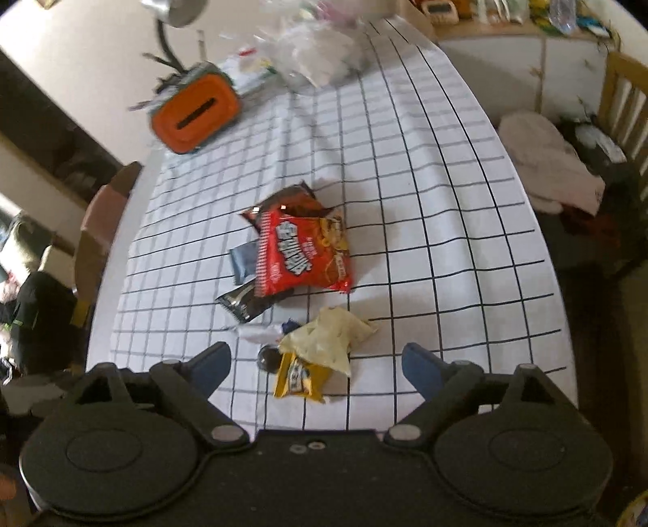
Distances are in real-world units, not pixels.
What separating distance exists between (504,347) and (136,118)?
127.2cm

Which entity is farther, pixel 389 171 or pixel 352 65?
pixel 352 65

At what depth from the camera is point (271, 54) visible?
46.6 centimetres

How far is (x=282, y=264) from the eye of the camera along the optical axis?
321 millimetres

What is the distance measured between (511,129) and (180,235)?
764mm

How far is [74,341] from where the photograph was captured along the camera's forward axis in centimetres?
133.9

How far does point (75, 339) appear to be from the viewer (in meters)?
1.35

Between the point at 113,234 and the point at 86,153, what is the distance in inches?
109.99

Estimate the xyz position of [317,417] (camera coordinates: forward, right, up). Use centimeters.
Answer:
(28.3, -0.2, -14.3)

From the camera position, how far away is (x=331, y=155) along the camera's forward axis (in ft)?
1.38

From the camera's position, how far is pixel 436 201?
32.5 centimetres

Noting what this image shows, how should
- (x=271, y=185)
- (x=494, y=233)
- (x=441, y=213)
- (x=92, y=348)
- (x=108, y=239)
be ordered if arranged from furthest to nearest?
(x=108, y=239) → (x=92, y=348) → (x=271, y=185) → (x=441, y=213) → (x=494, y=233)

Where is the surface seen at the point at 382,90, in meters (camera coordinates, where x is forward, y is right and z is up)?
(0.451, 0.113, 0.329)

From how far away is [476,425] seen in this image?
54mm

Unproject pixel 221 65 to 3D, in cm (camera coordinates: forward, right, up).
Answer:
(71.2, -29.4, 63.9)

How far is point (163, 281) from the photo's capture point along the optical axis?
1.487ft

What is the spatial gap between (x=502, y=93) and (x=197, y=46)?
34.73 inches

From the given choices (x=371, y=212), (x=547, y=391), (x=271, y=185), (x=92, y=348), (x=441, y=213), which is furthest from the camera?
(x=92, y=348)

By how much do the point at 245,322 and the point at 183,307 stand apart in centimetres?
15.5

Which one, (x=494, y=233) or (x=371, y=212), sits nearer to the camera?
(x=494, y=233)

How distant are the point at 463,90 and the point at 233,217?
434mm

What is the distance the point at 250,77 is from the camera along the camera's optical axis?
2.096 feet

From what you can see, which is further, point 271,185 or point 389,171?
point 271,185
